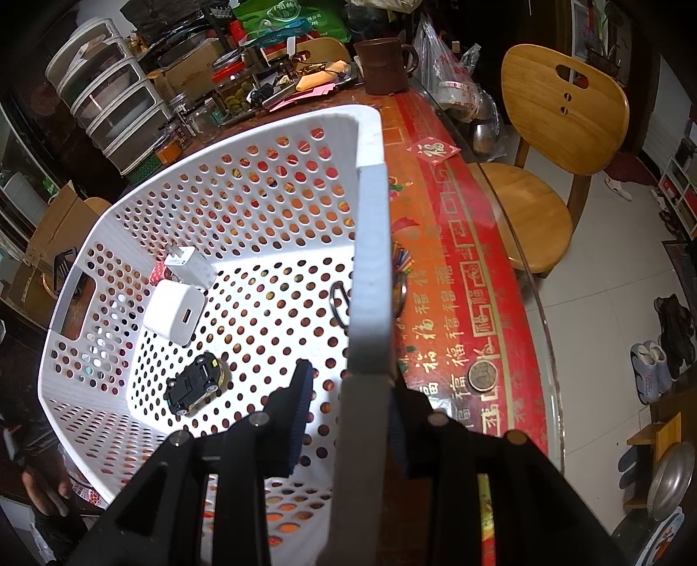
| the spot at pixel (436, 501)-to-spot at pixel (438, 76) depth gap (cm) | 47.7 |
| distance camera to the spot at pixel (184, 186) (cm) | 17.6 |
| the spot at pixel (156, 373) minus the spot at pixel (317, 503) depth (cm) | 10.4 |
| 3D distance between the spot at pixel (436, 501) and the spot at pixel (194, 302) (cm) | 23.9 |
| the spot at pixel (194, 302) depth from viewpoint (cm) | 21.9 |
| straight-line distance the spot at pixel (184, 186) to the spot at pixel (278, 397) (cm) | 18.7 |
